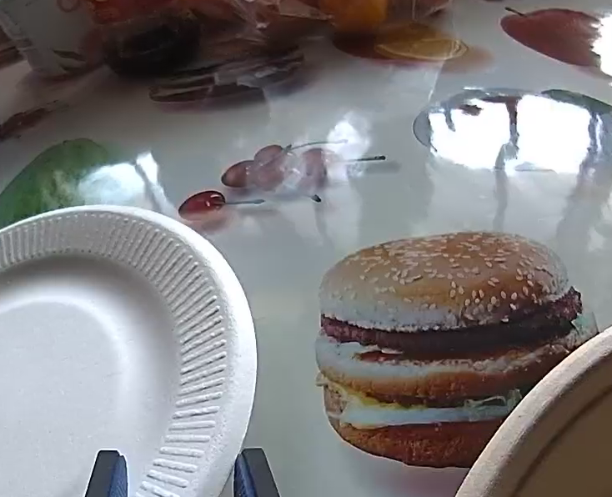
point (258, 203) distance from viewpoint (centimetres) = 20
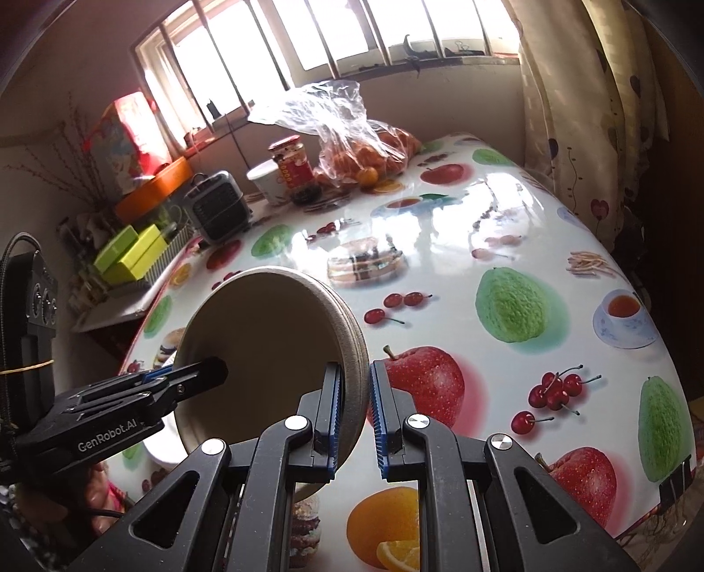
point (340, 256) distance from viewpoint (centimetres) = 35
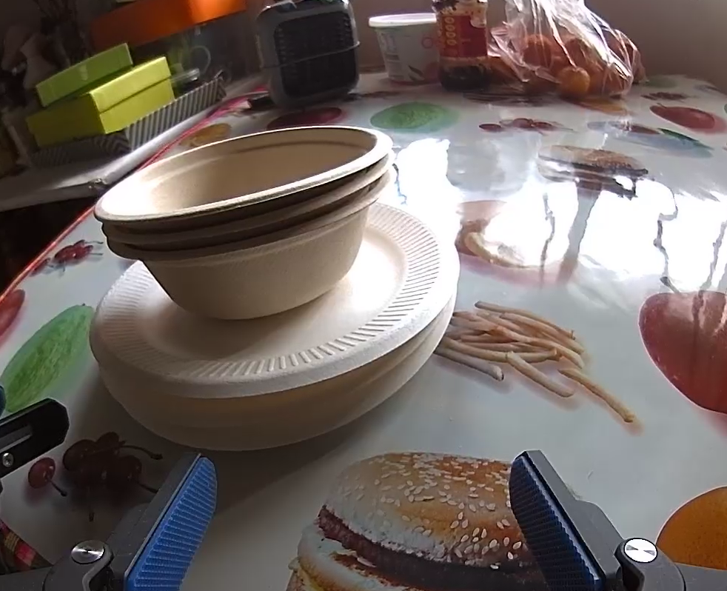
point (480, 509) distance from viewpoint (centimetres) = 13
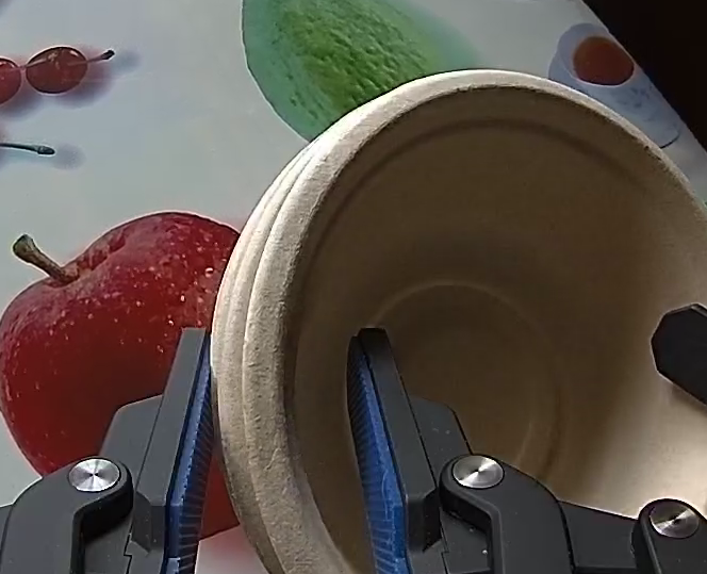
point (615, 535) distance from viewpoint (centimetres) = 8
